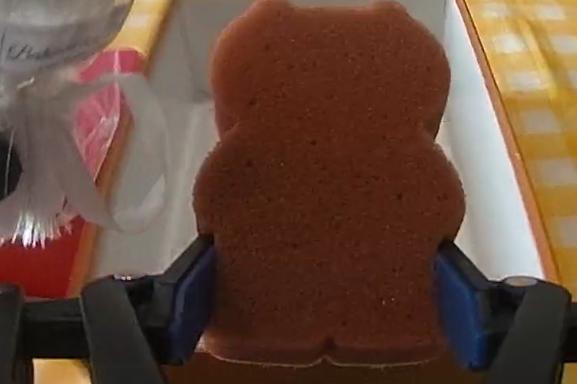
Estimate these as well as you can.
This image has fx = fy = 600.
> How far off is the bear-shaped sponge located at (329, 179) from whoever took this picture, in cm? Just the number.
13.0
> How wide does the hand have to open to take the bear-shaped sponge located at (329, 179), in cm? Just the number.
5.9
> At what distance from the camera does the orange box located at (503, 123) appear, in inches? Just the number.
12.3
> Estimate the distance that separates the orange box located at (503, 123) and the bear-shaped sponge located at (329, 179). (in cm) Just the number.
20.6
